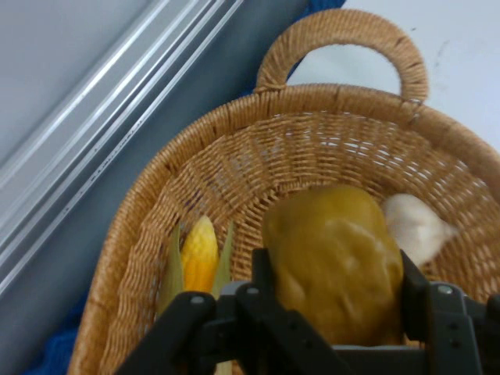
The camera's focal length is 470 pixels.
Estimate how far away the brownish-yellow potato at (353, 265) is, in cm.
15.3
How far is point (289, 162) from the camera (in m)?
0.368
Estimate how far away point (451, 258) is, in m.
0.321
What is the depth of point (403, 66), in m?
0.303
